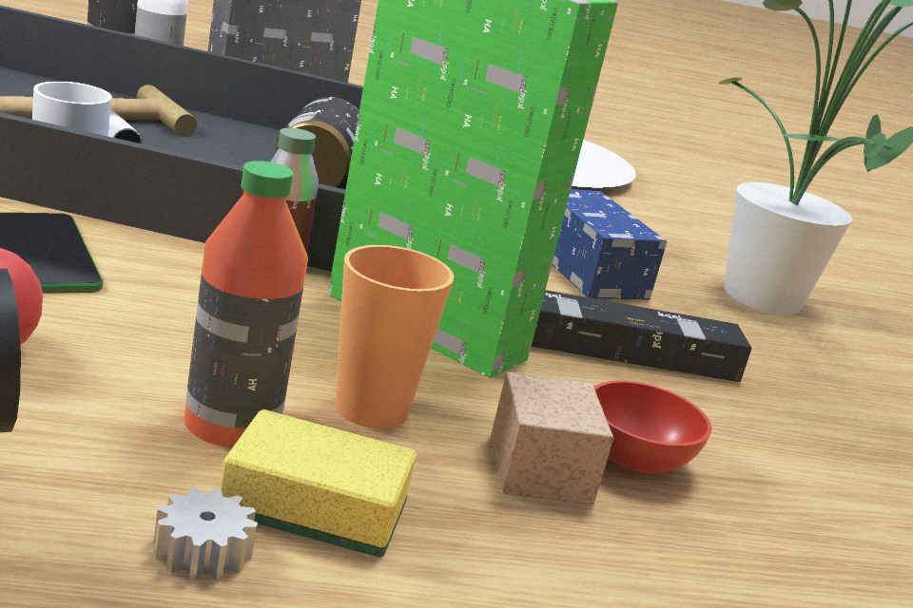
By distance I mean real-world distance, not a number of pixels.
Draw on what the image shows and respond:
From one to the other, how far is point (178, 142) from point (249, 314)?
0.627m

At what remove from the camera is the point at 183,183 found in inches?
40.32

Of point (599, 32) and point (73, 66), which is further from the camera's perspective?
point (73, 66)

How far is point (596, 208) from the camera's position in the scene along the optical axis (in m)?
1.163

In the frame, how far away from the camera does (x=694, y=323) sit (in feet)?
3.315

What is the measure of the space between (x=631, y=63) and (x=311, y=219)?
1458 mm

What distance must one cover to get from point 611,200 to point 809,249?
0.668ft

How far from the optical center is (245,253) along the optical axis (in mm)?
698

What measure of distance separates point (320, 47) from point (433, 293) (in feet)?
2.651

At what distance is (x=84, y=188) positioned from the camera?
1035 millimetres

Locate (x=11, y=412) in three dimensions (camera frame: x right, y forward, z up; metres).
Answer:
(-0.221, 0.574, -0.054)

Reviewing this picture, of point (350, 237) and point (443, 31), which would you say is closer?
point (443, 31)

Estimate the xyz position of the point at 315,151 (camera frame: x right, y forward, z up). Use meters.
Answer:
(-0.143, 1.175, 0.155)

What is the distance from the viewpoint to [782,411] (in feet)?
3.164

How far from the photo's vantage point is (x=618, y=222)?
1134mm

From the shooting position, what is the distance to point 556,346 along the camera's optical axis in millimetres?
982

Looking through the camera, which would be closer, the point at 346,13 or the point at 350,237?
the point at 350,237
